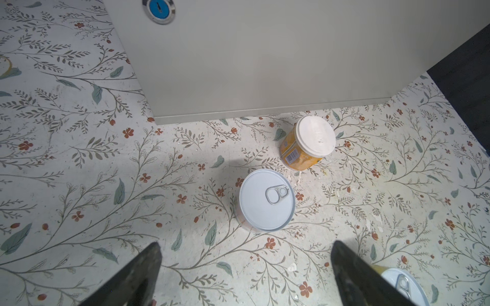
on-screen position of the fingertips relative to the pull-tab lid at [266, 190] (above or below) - below
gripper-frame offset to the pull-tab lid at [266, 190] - right 0.030 m; down 0.055 m; forward 0.120 m
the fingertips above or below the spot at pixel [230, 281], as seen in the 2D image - above
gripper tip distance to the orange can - 0.194 m
